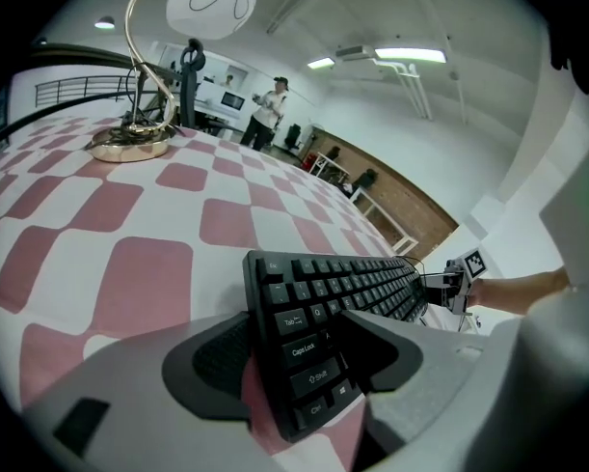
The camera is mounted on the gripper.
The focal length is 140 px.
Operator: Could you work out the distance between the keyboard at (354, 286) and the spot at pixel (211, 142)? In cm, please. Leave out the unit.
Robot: 48.8
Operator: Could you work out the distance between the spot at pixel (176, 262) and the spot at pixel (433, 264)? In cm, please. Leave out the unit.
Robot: 299.3
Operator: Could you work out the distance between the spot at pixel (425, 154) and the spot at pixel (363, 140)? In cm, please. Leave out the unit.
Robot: 159.1
